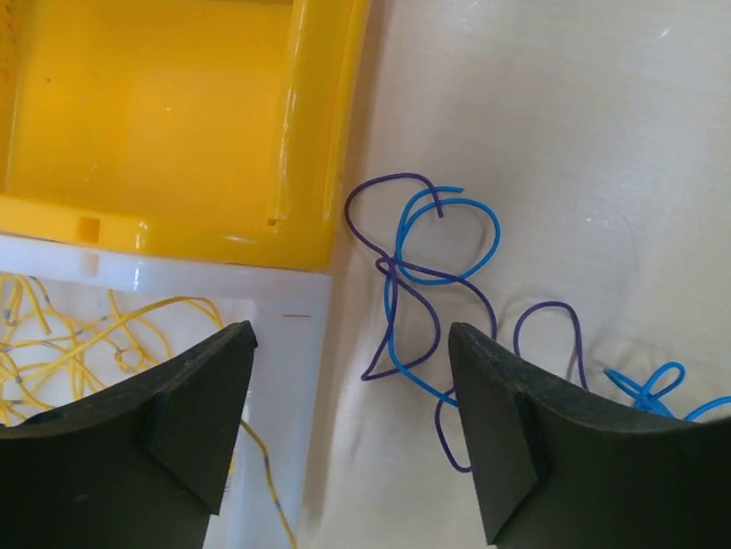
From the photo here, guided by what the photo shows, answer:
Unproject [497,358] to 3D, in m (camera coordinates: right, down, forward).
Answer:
(0.030, 0.018, 0.105)

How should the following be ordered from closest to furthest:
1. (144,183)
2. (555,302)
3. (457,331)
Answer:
(457,331), (555,302), (144,183)

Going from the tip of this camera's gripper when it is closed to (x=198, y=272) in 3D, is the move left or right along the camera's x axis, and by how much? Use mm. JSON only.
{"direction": "left", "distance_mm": 45}

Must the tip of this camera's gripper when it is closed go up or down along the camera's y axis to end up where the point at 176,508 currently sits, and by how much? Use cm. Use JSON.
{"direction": "down", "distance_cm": 2.9}

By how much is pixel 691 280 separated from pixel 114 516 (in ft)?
0.640

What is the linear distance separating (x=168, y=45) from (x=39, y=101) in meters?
0.070

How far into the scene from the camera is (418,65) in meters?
0.183

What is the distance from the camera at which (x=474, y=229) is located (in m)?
0.181

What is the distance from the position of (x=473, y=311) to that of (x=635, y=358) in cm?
6.5

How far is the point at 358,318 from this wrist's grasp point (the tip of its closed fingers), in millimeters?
41

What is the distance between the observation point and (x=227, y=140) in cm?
19.6

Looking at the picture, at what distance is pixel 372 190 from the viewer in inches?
7.38

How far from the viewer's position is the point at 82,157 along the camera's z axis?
0.678ft

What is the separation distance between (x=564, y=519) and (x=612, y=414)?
1.8cm

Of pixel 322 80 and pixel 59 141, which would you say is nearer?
pixel 322 80

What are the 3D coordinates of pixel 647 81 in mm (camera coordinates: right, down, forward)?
(107, -76, 169)

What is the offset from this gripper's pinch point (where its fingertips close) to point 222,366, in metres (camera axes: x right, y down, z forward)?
(-0.032, 0.006, -0.033)

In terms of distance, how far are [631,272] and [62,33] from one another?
27.1 centimetres

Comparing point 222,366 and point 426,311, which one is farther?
point 426,311

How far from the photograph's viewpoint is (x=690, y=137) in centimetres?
16.8

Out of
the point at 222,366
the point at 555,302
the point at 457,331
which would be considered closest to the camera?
the point at 222,366

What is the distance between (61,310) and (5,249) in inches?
3.57

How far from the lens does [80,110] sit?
0.206m

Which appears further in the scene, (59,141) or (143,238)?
(59,141)

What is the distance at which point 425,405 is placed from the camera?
18.7cm

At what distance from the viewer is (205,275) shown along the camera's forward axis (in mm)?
133

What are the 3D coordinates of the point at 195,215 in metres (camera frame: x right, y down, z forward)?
(-0.077, -0.029, 0.199)
